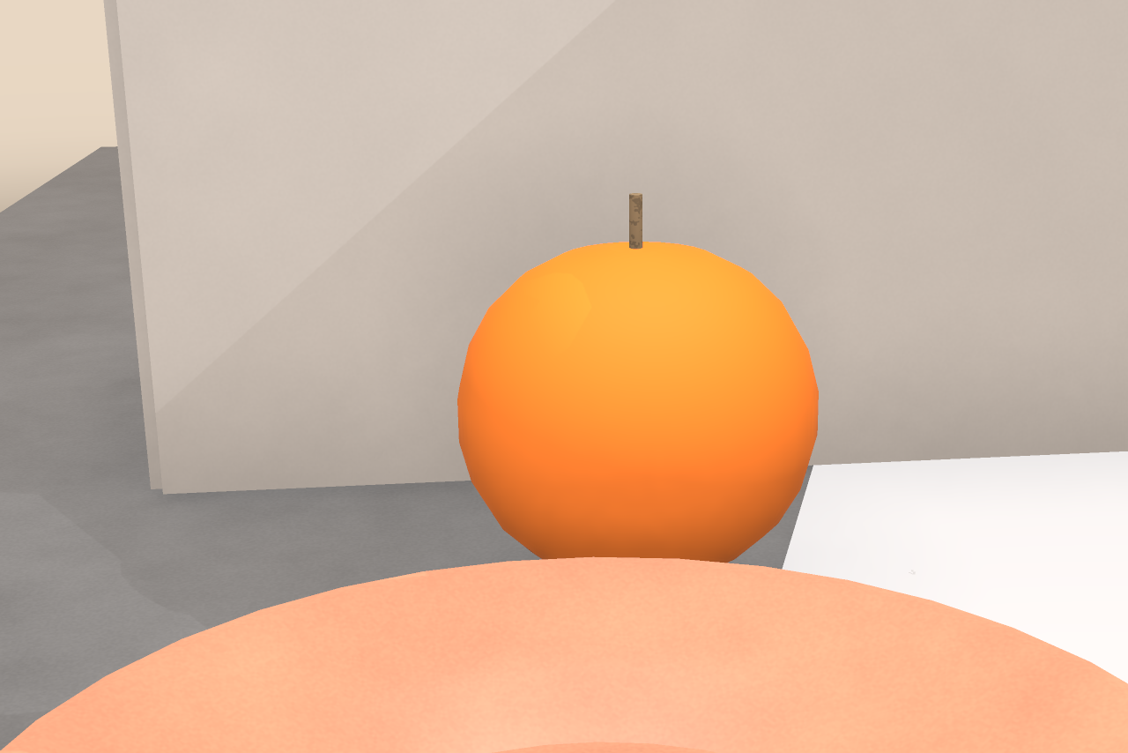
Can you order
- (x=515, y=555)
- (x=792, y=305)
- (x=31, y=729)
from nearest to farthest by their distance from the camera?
1. (x=31, y=729)
2. (x=515, y=555)
3. (x=792, y=305)

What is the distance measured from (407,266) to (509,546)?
0.066 metres

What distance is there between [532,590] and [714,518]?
1.50 inches

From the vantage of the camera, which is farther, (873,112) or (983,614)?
(873,112)

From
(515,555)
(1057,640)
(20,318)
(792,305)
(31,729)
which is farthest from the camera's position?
(20,318)

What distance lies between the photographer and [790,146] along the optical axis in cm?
35.9

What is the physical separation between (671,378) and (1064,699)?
86 mm

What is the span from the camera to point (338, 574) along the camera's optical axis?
330 millimetres

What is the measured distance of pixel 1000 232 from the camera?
0.368 m

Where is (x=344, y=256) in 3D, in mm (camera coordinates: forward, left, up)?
(358, 48, 26)

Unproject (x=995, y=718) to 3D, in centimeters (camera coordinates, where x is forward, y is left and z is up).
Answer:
(23.8, -6.2, -4.9)

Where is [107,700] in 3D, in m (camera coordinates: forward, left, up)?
(0.237, 0.066, -0.047)

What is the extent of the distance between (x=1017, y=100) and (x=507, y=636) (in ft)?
0.577

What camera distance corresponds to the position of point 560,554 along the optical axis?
30.2cm

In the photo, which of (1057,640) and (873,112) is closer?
(1057,640)

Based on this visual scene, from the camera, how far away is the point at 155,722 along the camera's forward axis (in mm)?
237

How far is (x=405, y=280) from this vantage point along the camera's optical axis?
0.361m

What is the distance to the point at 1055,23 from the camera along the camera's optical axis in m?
0.356

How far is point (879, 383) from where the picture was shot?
0.376 metres

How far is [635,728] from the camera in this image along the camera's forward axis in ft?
0.832

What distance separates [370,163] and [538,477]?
0.095 metres

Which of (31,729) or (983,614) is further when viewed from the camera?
(983,614)

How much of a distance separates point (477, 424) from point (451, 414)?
69 mm
